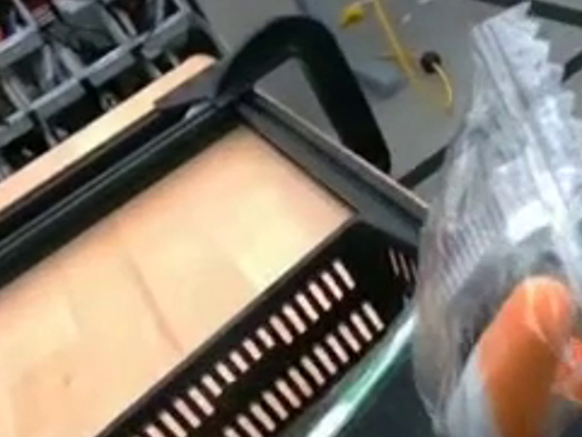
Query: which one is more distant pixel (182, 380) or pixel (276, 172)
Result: Pixel (276, 172)
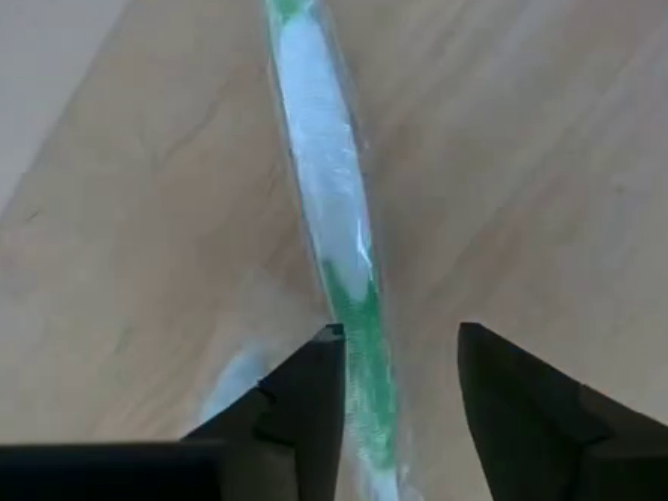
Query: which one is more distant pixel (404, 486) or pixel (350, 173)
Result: Pixel (404, 486)
